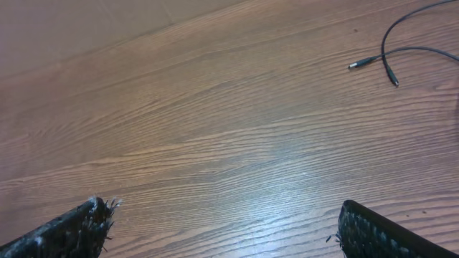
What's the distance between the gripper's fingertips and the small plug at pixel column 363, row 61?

44.5 cm

